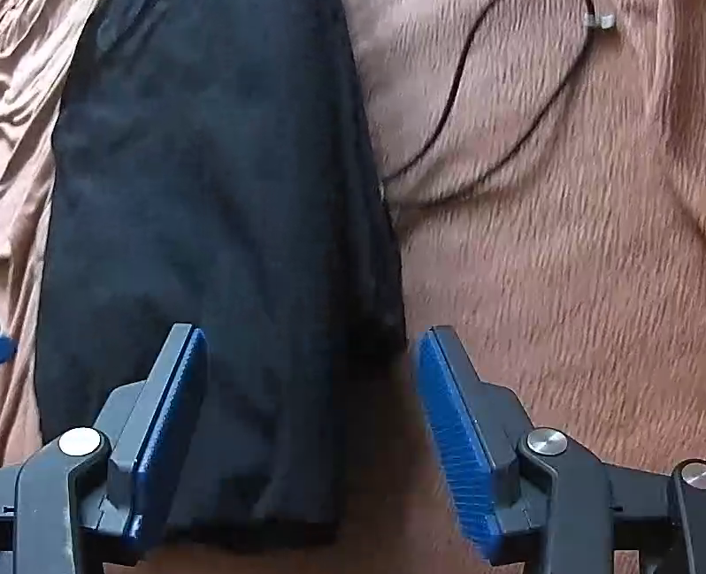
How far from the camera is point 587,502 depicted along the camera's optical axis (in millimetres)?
69

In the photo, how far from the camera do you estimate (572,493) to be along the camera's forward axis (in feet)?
0.232

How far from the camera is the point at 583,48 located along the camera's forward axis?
137 mm

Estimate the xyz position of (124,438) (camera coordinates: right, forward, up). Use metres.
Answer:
(-0.034, 0.079, -0.024)

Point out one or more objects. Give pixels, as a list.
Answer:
- pants [213,170]
- thin black cord [459,78]

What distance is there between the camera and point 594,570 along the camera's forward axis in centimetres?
5.7

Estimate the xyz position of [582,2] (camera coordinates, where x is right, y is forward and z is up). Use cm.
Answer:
(6.8, 13.8, 7.9)

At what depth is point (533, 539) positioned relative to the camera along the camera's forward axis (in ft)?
0.230

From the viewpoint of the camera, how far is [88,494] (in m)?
0.070

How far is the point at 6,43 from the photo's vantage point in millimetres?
564

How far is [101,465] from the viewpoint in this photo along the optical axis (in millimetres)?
74

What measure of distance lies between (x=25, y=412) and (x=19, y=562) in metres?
0.254
